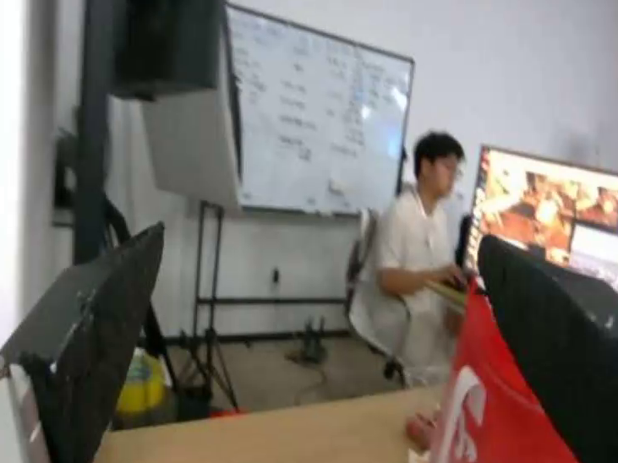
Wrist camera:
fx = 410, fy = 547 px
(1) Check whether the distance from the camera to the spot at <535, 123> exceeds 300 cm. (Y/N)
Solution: Y
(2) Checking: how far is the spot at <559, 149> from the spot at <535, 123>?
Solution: 45 cm
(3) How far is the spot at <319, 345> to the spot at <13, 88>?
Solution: 299 cm
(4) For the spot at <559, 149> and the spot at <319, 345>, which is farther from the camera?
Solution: the spot at <559, 149>
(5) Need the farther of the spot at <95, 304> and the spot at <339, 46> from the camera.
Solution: the spot at <339, 46>
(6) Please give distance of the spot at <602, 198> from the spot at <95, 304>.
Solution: 169 cm
